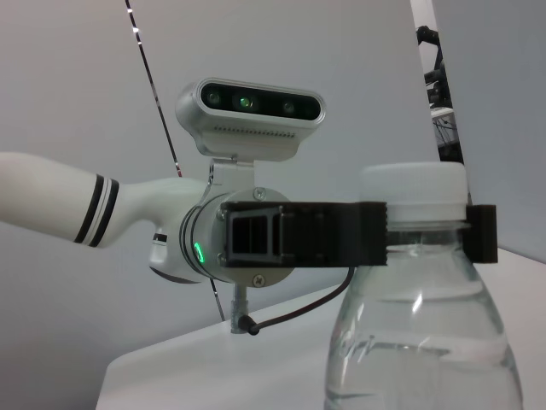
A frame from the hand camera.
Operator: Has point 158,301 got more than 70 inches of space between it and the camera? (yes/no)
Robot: No.
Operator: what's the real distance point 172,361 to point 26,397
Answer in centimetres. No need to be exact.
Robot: 23 centimetres.
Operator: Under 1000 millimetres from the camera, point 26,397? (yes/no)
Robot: Yes.
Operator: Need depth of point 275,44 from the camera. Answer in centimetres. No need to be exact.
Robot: 73 centimetres.
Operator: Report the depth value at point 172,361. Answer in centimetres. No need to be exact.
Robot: 69 centimetres.
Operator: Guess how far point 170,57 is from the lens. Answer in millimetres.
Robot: 703 millimetres.
